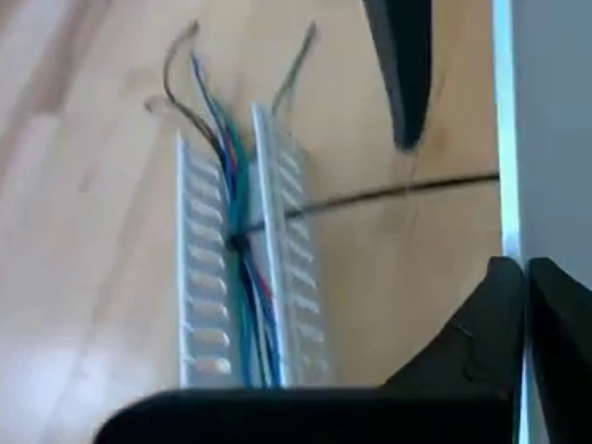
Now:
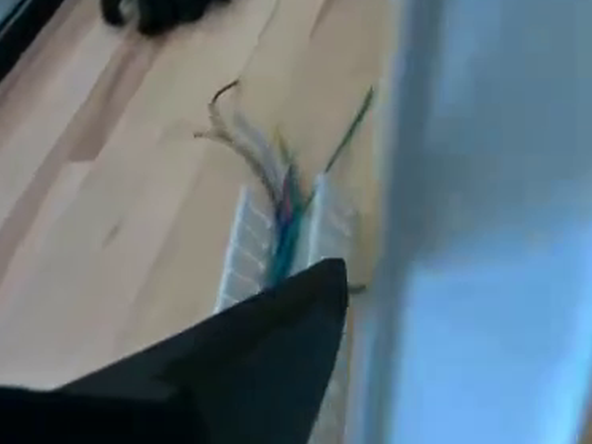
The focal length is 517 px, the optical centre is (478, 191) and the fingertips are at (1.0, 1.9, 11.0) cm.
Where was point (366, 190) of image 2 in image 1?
[315, 127]
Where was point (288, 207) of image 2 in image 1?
[233, 157]
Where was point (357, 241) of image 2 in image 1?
[306, 177]
